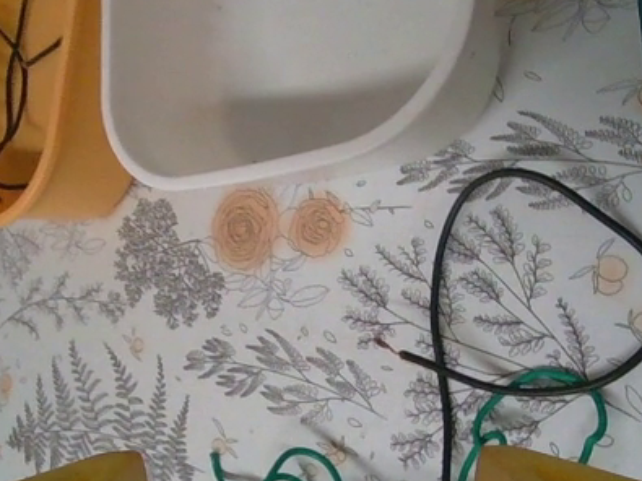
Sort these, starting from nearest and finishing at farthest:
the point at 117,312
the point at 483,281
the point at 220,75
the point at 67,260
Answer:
the point at 483,281 < the point at 220,75 < the point at 117,312 < the point at 67,260

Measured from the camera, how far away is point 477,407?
0.24 metres

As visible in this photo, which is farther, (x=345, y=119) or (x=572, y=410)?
(x=345, y=119)

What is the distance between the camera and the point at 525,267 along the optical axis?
0.23m

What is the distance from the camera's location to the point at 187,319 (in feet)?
1.04

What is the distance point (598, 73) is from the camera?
224mm

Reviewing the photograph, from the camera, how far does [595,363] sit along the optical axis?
0.22 m

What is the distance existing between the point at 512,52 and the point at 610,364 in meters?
0.12

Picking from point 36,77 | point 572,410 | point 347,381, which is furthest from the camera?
point 36,77

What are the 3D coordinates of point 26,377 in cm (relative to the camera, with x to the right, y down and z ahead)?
(-18.1, 8.4, 38.4)

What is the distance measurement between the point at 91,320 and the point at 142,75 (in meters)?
0.15

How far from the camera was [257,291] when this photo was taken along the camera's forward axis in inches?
11.64

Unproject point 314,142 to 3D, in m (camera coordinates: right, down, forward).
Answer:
(-0.003, -0.044, 0.283)

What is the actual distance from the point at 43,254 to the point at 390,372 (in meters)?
0.24

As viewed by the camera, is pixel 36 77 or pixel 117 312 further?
pixel 36 77

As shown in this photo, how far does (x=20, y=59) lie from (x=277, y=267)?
247 mm

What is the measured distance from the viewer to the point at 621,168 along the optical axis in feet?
0.71

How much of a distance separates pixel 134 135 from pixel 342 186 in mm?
91

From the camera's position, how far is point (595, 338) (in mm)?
217

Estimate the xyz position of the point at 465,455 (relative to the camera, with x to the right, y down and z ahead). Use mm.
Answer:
(54, 80, 237)

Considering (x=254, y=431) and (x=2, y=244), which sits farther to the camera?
(x=2, y=244)

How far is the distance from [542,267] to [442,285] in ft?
0.12

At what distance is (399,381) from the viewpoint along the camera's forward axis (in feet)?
0.83
